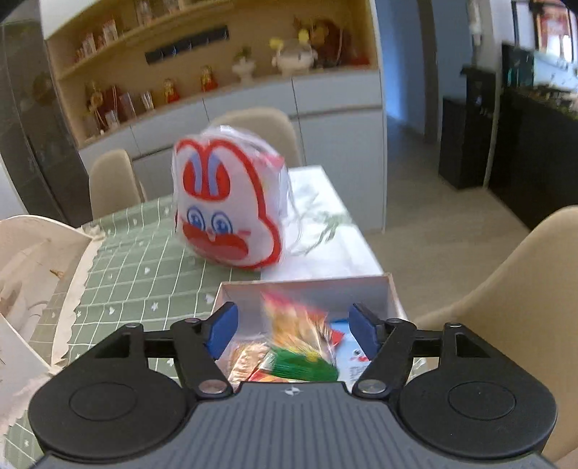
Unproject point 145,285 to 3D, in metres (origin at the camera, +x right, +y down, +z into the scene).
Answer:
(-0.263, 0.076, 0.428)

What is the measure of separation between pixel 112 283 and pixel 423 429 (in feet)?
1.84

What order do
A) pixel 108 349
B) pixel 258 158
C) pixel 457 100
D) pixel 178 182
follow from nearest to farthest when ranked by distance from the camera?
pixel 108 349
pixel 258 158
pixel 178 182
pixel 457 100

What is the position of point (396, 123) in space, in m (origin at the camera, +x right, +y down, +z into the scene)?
(1.406, -1.612, 3.190)

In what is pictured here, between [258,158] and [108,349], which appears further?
[258,158]

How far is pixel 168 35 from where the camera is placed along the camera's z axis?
41.33 inches

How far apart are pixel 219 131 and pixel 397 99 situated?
3.42 metres

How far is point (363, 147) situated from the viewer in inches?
51.34

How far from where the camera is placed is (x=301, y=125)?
121.6 cm

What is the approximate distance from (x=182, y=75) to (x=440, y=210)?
189.8 centimetres

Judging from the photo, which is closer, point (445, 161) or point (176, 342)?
point (176, 342)

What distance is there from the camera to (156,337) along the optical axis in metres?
0.08

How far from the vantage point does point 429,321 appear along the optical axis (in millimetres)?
584

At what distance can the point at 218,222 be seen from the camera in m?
0.36

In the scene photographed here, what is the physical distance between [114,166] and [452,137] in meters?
2.24

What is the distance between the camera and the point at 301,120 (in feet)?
3.94

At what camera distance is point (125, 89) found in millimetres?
1192

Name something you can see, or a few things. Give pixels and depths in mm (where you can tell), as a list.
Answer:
- bunny-face bag [228,206]: 346 mm
- white box [390,290]: 272 mm
- snack packet [296,332]
